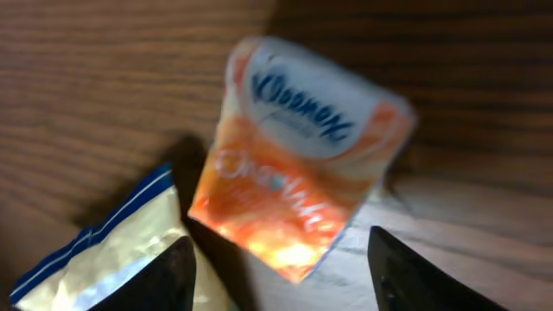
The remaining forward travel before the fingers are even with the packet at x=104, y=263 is 2.5 cm.
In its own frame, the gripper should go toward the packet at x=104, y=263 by 8.0 cm left and 3.0 cm down.
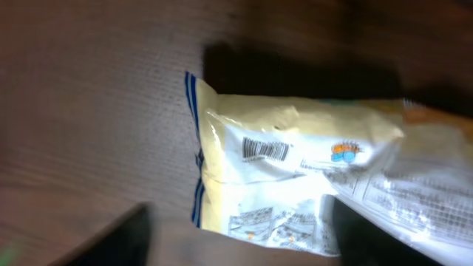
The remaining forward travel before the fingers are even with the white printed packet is 1.7 cm.
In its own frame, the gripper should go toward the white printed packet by 2.6 cm right and 2.2 cm up.
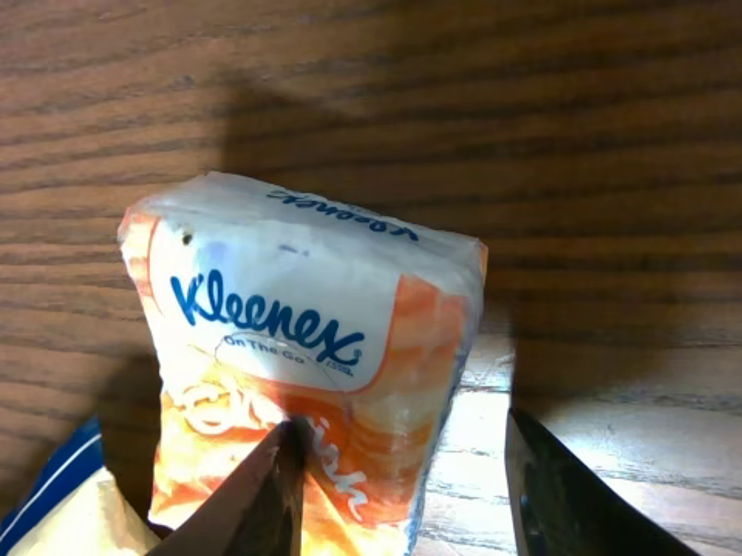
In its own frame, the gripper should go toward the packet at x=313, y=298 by 1.1 cm left and 3.8 cm up.
